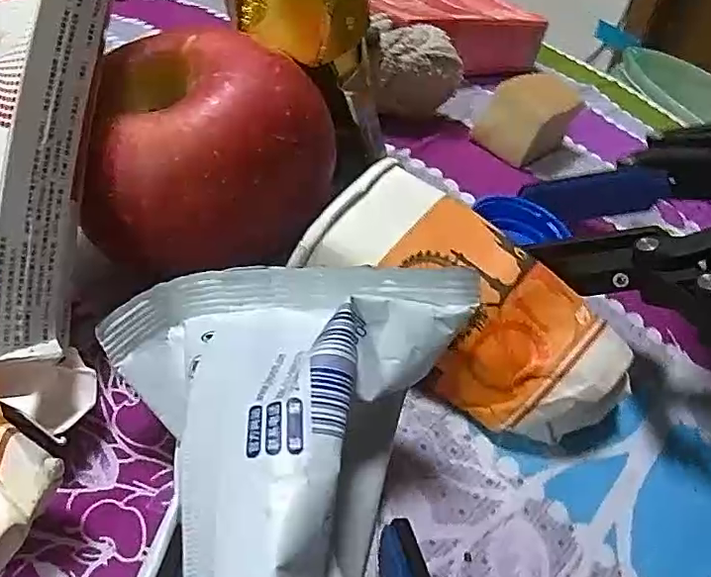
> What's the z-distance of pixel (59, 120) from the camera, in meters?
Around 0.113m
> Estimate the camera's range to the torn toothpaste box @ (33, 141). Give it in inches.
Around 4.3in
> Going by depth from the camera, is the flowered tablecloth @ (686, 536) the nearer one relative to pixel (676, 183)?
Yep
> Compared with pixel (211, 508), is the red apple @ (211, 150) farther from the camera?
Yep
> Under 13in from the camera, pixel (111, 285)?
Yep
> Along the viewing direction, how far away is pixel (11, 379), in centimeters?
Around 11.1cm
